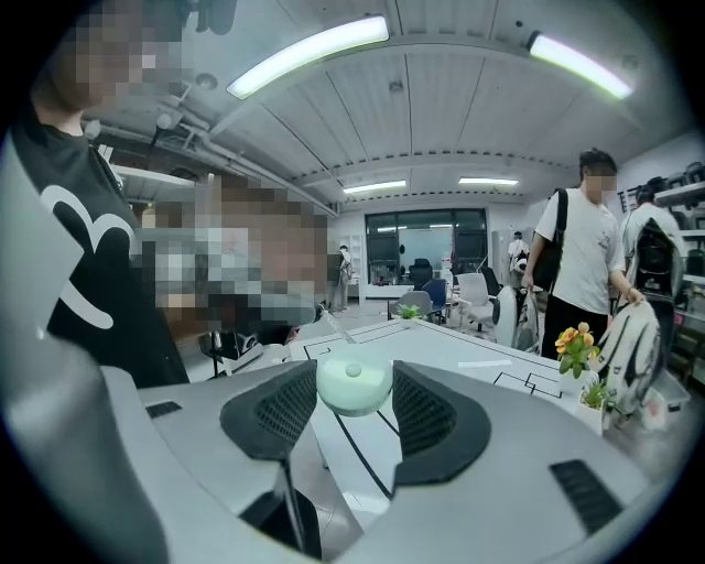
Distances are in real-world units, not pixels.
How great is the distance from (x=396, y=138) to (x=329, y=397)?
297.8 cm

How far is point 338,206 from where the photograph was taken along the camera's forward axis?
185.61 inches

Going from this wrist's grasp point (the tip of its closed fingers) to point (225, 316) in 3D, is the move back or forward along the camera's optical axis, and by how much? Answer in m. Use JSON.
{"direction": "forward", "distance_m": 0.065}

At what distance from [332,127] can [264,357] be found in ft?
10.486

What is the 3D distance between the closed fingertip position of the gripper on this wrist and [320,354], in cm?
47.2

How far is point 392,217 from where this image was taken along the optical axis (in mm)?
4469

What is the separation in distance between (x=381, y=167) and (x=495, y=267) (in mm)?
3711

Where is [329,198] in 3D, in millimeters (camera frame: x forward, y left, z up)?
(4299, 679, 2271)

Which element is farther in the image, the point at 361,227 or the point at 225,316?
the point at 361,227

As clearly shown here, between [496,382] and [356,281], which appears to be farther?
[356,281]

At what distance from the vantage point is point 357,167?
8.846 feet

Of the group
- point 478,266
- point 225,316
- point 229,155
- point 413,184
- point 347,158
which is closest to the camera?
point 225,316

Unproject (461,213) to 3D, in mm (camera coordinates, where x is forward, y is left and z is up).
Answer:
(3989, -2964, 1890)

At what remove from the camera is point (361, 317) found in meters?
3.363

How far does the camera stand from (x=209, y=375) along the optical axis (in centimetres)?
116.3

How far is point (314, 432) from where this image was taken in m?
0.236

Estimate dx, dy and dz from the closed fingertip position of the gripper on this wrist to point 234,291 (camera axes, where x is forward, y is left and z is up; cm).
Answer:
(7.1, 14.0, 4.0)

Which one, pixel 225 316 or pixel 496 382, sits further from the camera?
pixel 496 382

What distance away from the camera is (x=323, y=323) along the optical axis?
3089 millimetres

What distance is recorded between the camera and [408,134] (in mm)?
1891

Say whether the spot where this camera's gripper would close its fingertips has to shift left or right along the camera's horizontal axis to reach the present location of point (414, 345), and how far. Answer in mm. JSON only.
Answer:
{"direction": "right", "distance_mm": 220}

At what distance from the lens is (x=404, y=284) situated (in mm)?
4652

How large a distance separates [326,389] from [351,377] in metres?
0.018

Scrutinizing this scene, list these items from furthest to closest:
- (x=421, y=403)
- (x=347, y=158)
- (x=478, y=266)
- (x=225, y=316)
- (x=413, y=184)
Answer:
(x=478, y=266), (x=413, y=184), (x=347, y=158), (x=225, y=316), (x=421, y=403)

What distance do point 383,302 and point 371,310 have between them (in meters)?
0.795

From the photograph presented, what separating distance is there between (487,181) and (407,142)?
1.663 meters

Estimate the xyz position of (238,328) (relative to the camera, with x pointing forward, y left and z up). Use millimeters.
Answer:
(185, 150, -62)
